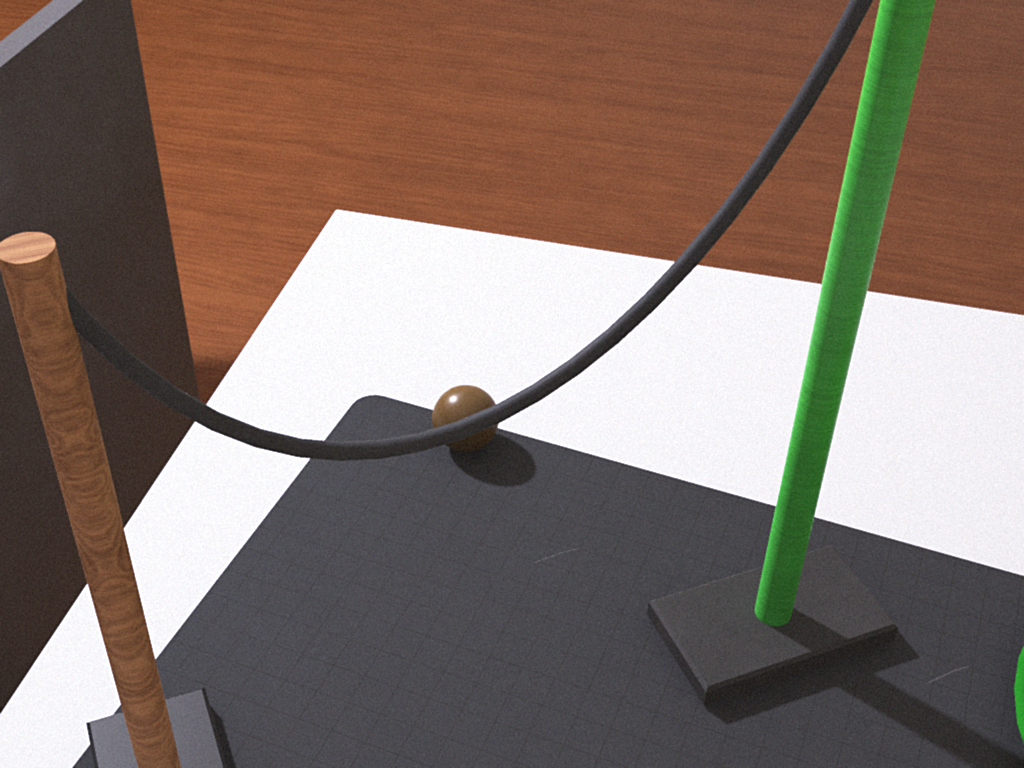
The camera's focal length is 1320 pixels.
From the viewpoint of this photo, the ball at 460,408 is 0.82 metres away.
The ball at 460,408 lies at a distance from the spot at 547,84 of about 1.91 metres.
The actual distance between the spot at 42,374 and the spot at 809,49 is close to 2.55 metres.
